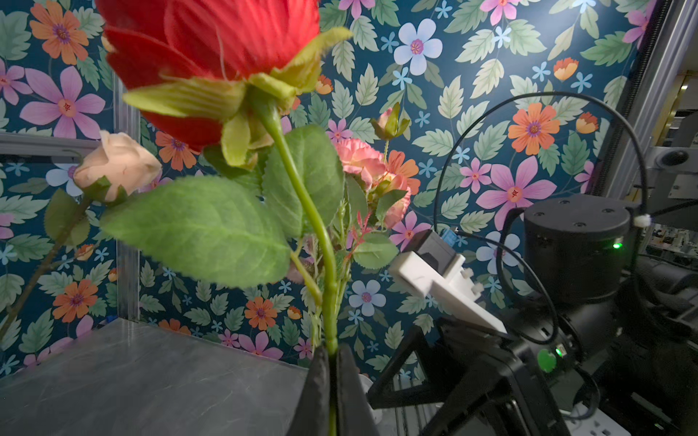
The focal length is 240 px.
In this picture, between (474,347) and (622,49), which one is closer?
(474,347)

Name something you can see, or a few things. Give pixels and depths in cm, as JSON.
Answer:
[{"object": "orange-red rose", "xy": [211, 44], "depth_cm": 6.4}]

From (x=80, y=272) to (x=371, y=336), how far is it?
2.248 ft

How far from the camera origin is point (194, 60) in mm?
65

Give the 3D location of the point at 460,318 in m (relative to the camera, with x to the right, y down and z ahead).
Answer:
(0.107, 0.078, 0.208)

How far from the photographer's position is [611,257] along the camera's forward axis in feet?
0.541

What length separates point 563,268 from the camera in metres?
0.177

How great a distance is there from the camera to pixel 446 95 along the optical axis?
0.475m

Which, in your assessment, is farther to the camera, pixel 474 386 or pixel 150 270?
pixel 150 270

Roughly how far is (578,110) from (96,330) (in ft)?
3.632

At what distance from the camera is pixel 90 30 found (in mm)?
484

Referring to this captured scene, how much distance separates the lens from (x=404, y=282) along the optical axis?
198 millimetres

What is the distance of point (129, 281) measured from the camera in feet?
2.115

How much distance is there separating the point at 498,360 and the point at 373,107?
1.510 ft

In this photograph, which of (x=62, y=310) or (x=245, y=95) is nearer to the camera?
(x=245, y=95)

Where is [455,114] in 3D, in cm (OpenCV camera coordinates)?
(23.8, -19.7, 47.9)

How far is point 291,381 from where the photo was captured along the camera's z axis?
537 mm

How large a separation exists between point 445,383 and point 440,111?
0.442 m
